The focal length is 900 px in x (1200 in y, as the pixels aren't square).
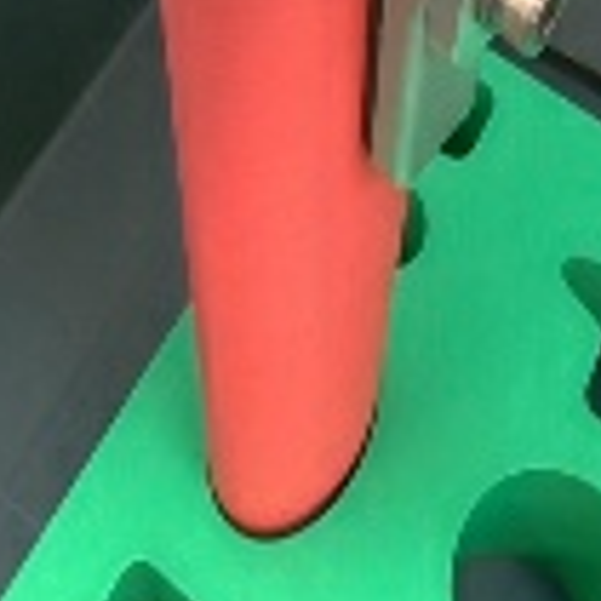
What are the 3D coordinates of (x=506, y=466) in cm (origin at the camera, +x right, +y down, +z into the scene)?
(5.1, 3.1, 22.8)

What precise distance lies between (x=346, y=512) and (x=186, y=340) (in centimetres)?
5.5

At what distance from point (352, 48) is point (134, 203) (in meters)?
0.212

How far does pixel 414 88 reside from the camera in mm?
112

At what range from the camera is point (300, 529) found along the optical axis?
21.9 cm

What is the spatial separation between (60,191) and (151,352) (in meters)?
0.060

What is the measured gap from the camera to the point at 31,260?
30.2cm

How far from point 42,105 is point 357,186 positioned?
21.4cm

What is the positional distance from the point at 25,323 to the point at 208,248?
0.171 m

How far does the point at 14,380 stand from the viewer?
285mm

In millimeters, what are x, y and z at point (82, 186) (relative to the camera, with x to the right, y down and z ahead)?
(-78, -31, 315)

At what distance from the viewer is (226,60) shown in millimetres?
110

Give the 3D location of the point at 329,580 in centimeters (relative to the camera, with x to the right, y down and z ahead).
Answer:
(0.7, 5.0, 21.7)

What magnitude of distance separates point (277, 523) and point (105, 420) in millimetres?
90

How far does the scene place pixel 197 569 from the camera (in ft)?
0.709

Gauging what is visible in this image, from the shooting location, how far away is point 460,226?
255 mm

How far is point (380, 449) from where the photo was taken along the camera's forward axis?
0.230m

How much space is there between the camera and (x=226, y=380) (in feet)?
0.550
